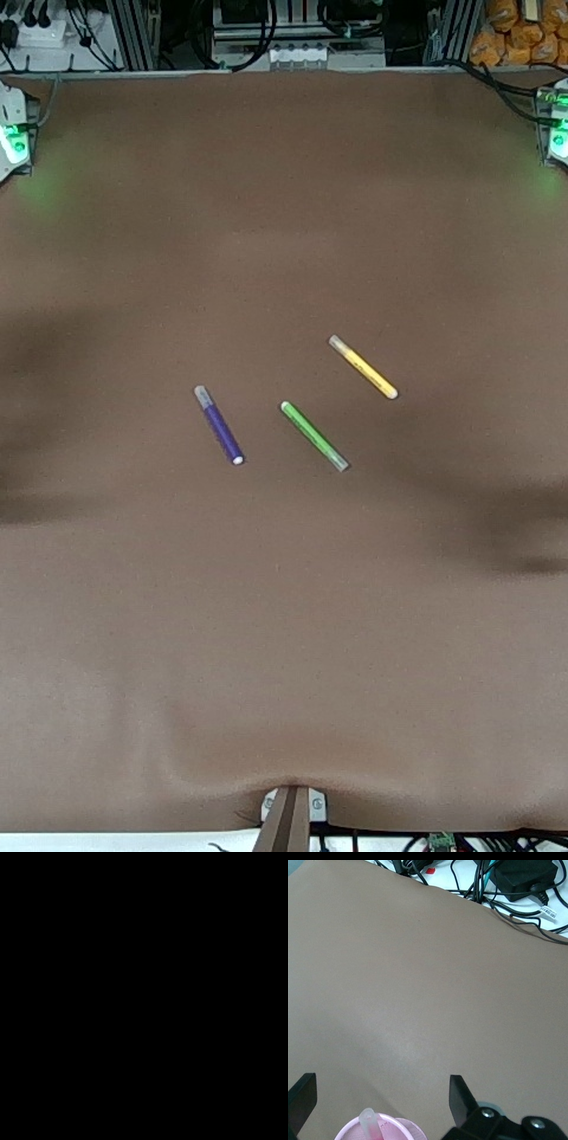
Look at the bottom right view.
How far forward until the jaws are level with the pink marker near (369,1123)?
Roughly 1.5 inches
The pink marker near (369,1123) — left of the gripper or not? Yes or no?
Yes
